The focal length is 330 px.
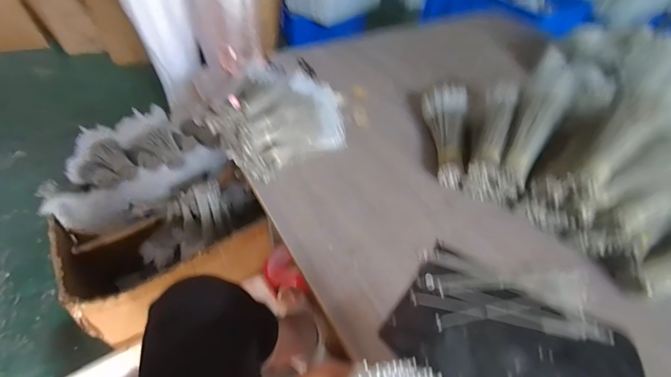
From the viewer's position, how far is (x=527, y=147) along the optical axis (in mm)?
570

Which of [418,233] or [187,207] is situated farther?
[187,207]

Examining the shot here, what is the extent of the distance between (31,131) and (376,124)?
1767 millimetres

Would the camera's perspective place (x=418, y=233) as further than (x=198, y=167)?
No

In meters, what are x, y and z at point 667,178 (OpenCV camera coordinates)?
(0.493, -0.015, 0.491)

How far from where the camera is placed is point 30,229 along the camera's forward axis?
130.7 centimetres

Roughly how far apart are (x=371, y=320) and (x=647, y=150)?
0.49m

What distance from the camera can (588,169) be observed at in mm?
492

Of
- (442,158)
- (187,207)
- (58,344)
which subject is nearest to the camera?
(442,158)

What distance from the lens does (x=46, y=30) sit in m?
2.09

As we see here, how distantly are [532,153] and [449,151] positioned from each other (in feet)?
0.46

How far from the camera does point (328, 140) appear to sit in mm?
676

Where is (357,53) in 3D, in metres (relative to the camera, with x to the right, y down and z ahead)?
(0.070, -0.436, 1.067)

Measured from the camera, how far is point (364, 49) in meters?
1.07

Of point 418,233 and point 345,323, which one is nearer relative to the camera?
point 345,323

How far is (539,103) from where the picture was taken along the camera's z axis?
1.922 feet

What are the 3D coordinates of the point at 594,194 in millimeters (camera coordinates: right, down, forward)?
(391, 9, 499)

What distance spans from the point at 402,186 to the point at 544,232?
254mm

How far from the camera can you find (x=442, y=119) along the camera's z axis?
70.2cm

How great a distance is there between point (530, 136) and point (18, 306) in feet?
5.16

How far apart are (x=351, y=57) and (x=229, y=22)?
412 millimetres

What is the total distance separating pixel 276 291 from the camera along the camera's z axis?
885 mm

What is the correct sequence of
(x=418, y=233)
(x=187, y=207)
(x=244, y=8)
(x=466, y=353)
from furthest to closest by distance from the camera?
(x=187, y=207), (x=244, y=8), (x=418, y=233), (x=466, y=353)
